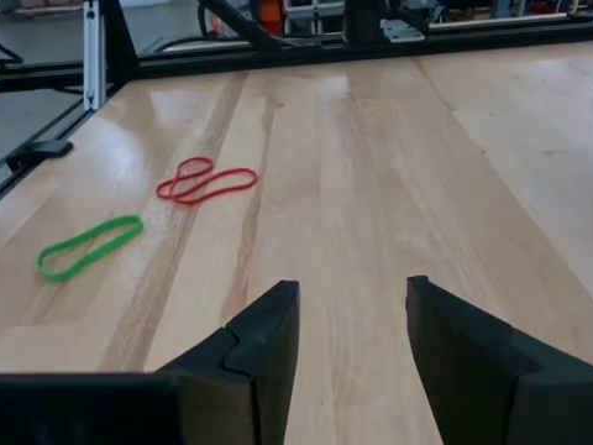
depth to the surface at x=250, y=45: 607mm
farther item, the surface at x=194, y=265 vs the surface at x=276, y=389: the surface at x=194, y=265
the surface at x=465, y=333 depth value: 70mm
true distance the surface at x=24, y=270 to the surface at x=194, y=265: 119mm
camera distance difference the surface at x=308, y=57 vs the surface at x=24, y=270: 307mm
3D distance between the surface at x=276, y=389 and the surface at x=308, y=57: 578mm
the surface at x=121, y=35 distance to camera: 570mm
